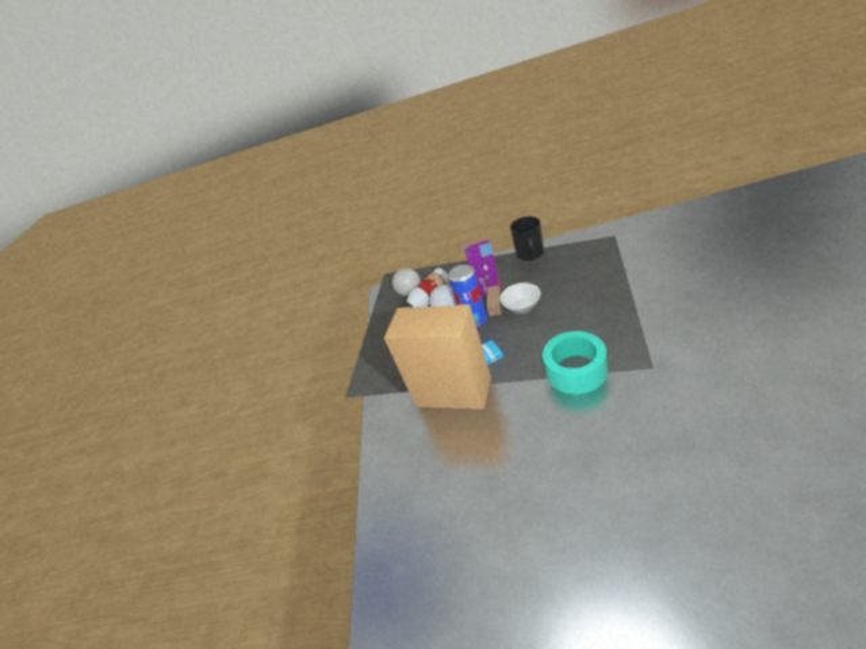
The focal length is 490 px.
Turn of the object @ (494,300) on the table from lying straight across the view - 84°
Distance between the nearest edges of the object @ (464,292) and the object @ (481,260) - 4.8 cm
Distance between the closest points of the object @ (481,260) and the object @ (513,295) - 3.6 cm
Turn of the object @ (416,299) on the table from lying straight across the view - 47°
